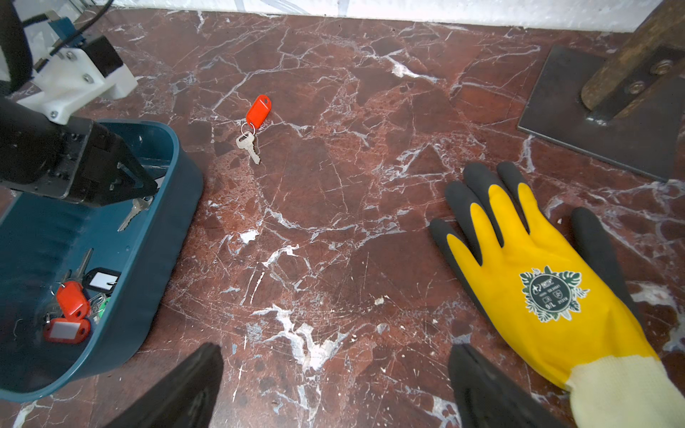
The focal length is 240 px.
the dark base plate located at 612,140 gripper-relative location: 30 cm to the right, 4 cm up, 21 cm forward
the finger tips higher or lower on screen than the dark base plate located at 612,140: lower
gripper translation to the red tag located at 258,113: 11 cm to the left, 6 cm up, 29 cm forward
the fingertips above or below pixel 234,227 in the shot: below
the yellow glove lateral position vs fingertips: 18 cm to the right
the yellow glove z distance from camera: 19 cm
